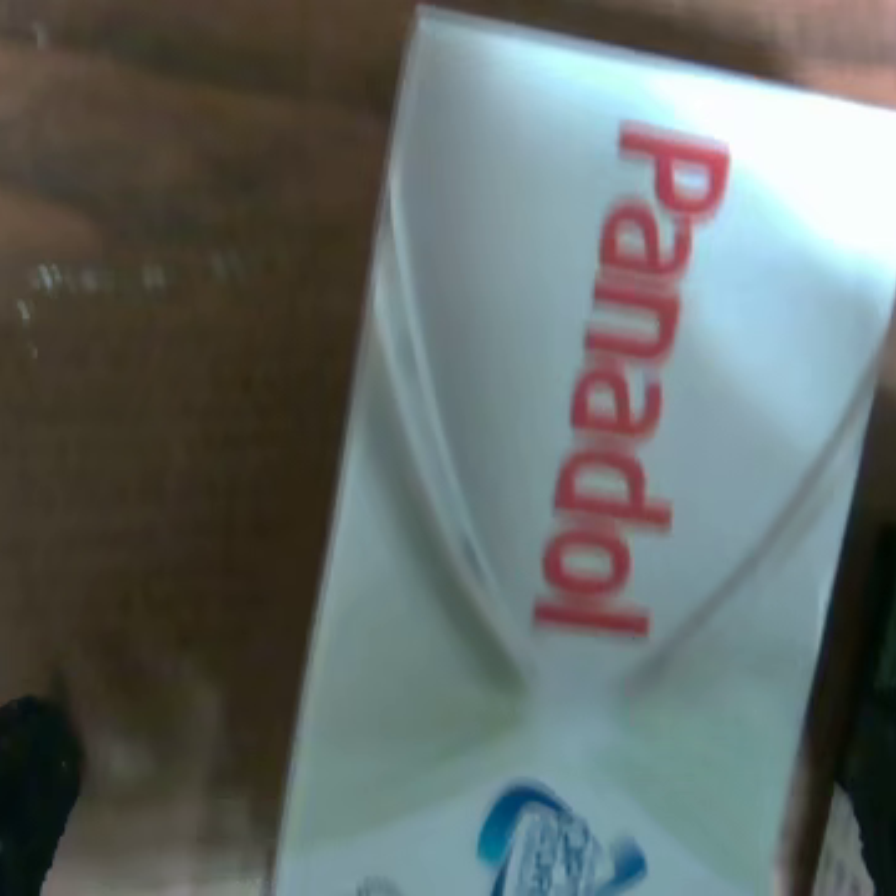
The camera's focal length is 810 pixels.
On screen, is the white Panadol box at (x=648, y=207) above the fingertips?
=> yes
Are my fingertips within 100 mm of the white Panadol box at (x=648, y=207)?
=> yes
